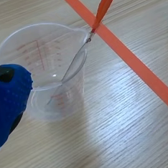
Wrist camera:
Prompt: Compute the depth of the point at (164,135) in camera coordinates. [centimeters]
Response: approx. 32.6cm

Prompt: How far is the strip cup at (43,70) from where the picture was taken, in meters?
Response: approx. 0.380m

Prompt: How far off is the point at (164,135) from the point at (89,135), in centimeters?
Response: approx. 8.8cm

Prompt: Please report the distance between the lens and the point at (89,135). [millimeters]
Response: approx. 334mm

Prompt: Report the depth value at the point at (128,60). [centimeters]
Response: approx. 39.7cm

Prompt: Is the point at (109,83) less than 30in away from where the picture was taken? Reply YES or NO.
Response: YES

